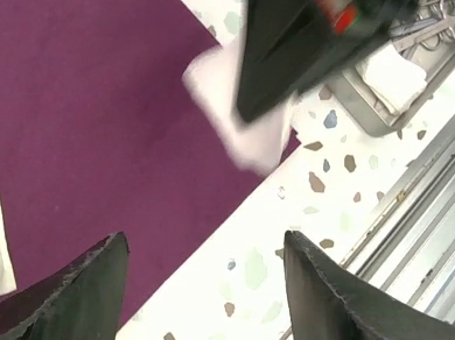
The sideways direction that takes the gripper toward the cloth located at (22, 50) is left.
Best lateral move for the gripper to line up with the small steel tray located at (347, 85): right.
